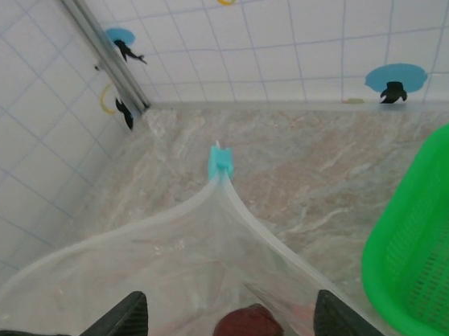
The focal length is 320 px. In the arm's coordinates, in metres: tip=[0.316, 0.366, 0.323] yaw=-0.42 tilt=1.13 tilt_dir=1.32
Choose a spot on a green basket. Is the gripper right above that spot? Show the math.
Green basket: pixel (420, 255)
Spot straight below the gripper: below the image
Error right in the image ≈ 0.131 m
Error up in the image ≈ 0.135 m
Image right, in the arm's axes = (cos(yaw), sin(yaw)) = (cos(-0.42), sin(-0.42)) = (0.913, -0.408)
Image up, in the arm's axes = (-sin(yaw), cos(yaw)) = (0.408, 0.913)
Move = error right × image right + error up × image up = 0.131 × (0.913, -0.408) + 0.135 × (0.408, 0.913) = (0.175, 0.070) m
Goal = tip + move = (0.316, 0.366) + (0.175, 0.070) = (0.491, 0.436) m
Distance to move = √(0.175² + 0.070²) = 0.188 m
Lined up (within 0.02 m)? 0.188 ≥ 0.02, so no
